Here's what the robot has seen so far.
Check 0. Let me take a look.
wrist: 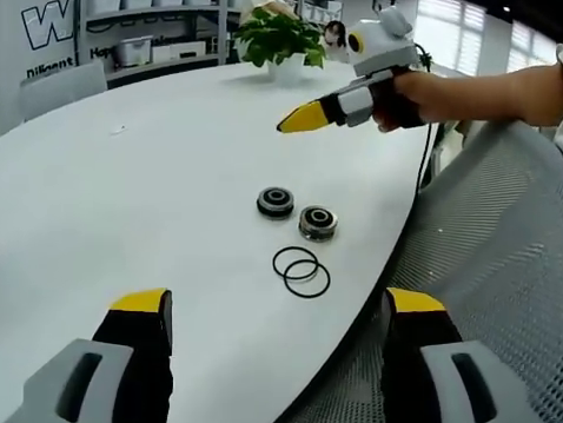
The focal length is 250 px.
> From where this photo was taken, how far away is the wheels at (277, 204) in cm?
29 cm
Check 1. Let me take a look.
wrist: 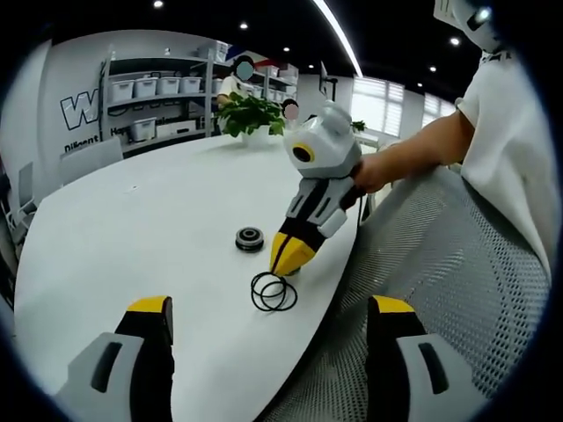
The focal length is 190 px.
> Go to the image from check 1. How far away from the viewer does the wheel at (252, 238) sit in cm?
27 cm
